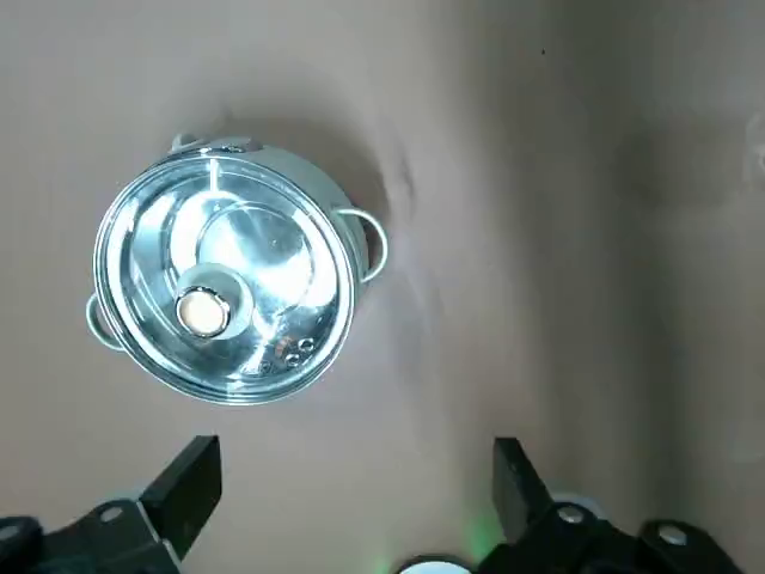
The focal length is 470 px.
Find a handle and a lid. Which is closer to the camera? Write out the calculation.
Handle: at (343, 212), depth ≈ 45.2 cm
Lid: at (224, 280), depth ≈ 40.1 cm
Comparison: 40.1 < 45.2
Closer to the camera: lid
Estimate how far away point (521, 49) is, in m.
0.476
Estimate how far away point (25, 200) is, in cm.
55.0
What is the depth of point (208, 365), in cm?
48.0
